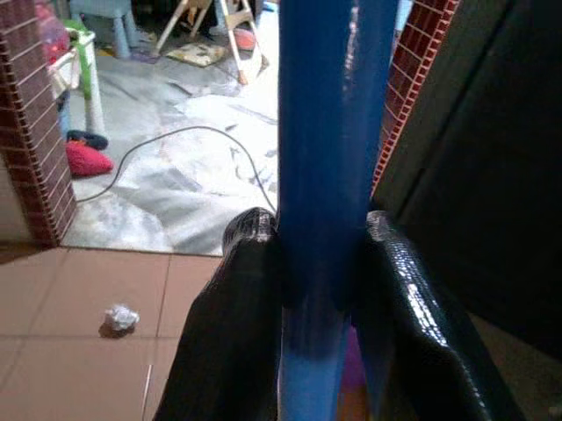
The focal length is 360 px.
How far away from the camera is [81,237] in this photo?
3.588 feet

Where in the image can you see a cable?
(164, 135)

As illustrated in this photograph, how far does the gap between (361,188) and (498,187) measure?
40.70 inches

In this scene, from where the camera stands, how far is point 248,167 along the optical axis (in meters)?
1.562

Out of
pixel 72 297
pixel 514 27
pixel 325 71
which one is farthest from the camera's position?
pixel 72 297

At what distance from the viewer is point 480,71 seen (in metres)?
0.851

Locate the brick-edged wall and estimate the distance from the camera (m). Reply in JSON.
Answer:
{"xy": [30, 123], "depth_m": 0.843}

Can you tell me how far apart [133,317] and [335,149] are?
3.132ft

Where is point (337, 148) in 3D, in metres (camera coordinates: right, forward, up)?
(0.011, 0.068, 0.011)

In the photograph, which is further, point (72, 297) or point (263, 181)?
point (263, 181)

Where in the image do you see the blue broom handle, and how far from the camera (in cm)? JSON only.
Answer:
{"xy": [328, 132], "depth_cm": 6.7}

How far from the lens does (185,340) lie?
61mm

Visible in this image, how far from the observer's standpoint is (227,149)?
5.393 ft

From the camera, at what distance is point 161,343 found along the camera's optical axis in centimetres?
89.1

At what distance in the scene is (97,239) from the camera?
109.6 cm

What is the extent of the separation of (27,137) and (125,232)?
401 millimetres

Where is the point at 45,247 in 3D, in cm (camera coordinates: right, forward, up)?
(-69.3, 103.8, -12.2)

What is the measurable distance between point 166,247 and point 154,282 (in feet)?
0.455

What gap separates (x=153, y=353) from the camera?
2.852 feet

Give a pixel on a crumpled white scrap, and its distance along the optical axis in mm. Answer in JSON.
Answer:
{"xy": [121, 317], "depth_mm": 880}

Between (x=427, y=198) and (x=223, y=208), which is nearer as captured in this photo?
(x=427, y=198)
